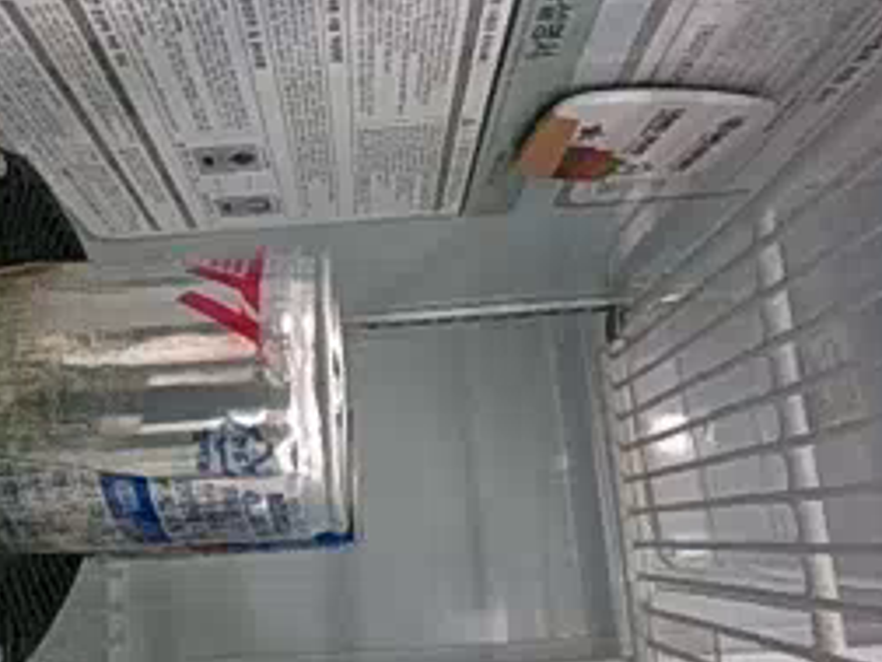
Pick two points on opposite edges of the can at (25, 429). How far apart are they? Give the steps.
Physical size ~ 5.1 cm
Edge pixels: (17, 273), (32, 552)
Apparent size = sqrt((32 - 17)**2 + (552 - 273)**2) = 279 px
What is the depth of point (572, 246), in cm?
32.7
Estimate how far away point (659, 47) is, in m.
0.20
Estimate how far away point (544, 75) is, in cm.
20.5
